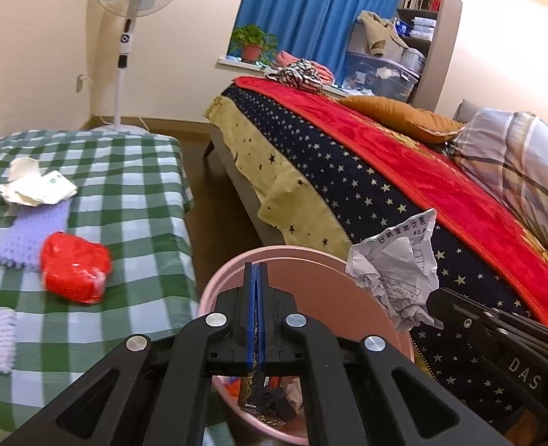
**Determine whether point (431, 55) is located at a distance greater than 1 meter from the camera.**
Yes.

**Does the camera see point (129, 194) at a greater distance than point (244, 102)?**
No.

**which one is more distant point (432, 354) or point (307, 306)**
Point (307, 306).

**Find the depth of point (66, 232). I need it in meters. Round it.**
~0.22 meters.

